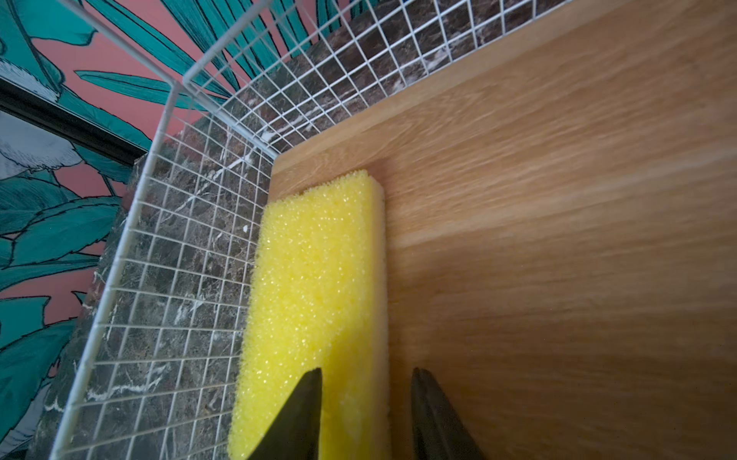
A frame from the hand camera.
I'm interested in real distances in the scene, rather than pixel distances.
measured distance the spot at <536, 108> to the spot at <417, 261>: 7.9 cm
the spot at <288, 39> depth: 28.6 cm
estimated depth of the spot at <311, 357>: 10.5 cm
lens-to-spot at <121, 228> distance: 38.4 cm
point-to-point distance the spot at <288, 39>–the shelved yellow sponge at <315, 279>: 28.8 cm
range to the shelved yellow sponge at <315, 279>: 11.7 cm
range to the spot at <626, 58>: 9.7 cm
